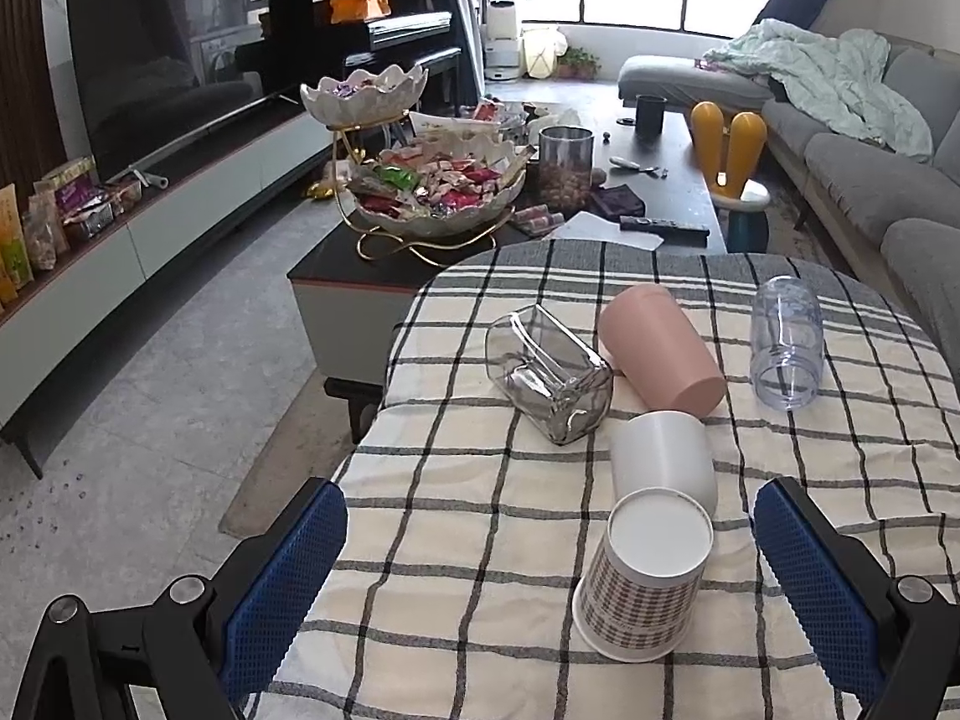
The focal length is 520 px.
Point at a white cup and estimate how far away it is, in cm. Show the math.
Position in the image: (663, 455)
Endpoints: (611, 463), (713, 463)
Span in the image = 713 - 611 = 102 px
Physical span ≈ 6.6 cm
Depth = focal length · physical span / span in the image = 520 · 6.6 / 102 = 33.6 cm
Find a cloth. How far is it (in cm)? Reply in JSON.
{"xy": [473, 692], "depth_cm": 23.4}
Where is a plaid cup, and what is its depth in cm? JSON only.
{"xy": [642, 577], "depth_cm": 21.1}
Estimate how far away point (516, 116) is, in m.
1.15
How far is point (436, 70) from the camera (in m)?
2.63
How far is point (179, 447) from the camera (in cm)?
94.5
